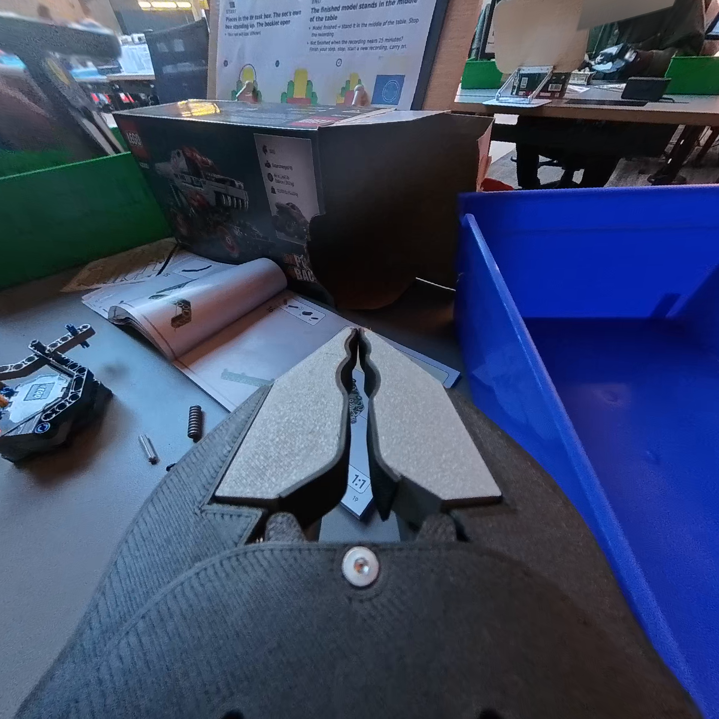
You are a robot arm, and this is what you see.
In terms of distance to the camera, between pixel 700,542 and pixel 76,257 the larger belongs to pixel 76,257.
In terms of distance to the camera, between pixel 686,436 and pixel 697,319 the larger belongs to pixel 697,319.
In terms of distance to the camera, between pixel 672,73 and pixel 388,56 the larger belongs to pixel 672,73.
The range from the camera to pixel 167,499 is 6.4 cm.
